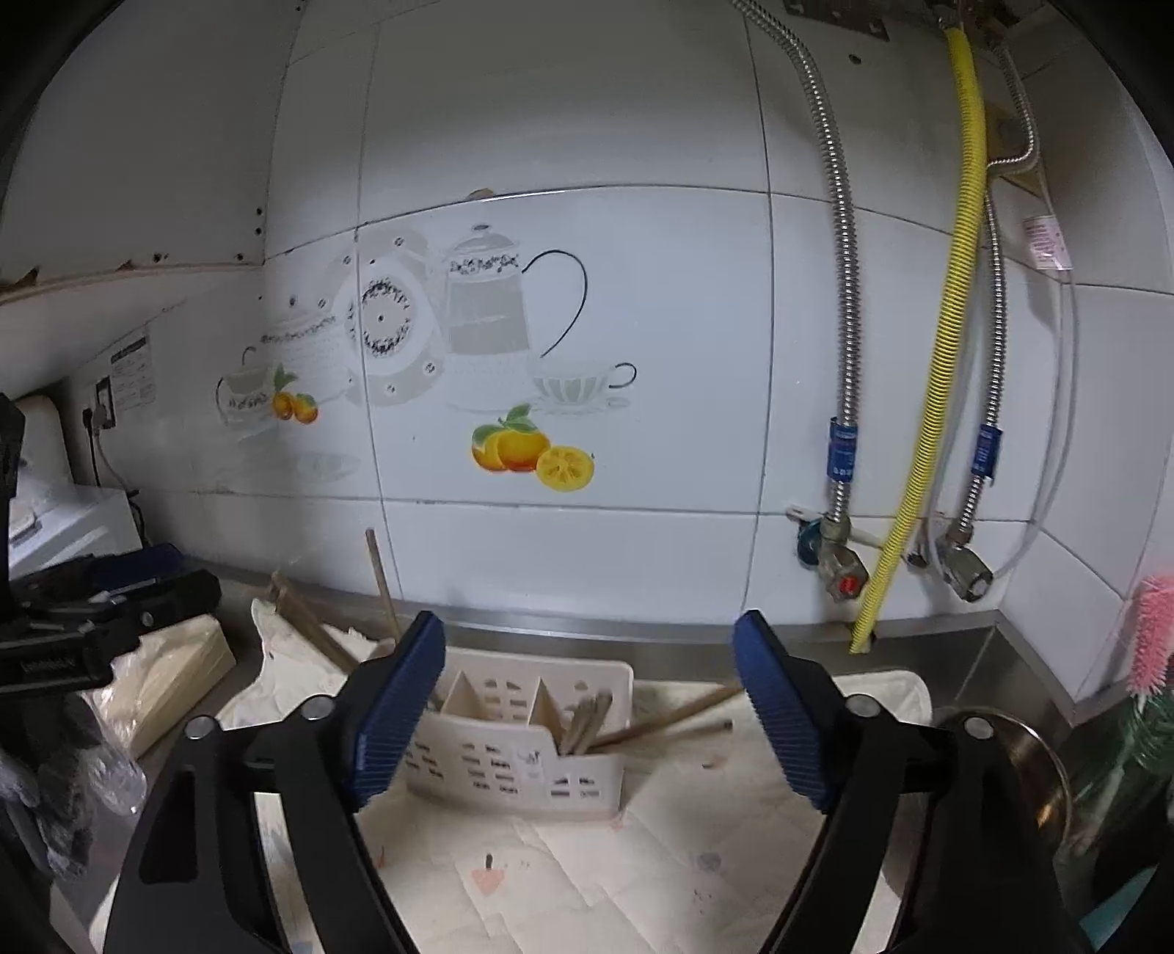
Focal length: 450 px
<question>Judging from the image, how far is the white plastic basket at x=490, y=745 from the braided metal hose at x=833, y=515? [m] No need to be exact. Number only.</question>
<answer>0.29</answer>
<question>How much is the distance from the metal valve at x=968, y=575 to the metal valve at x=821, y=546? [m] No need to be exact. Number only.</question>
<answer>0.13</answer>
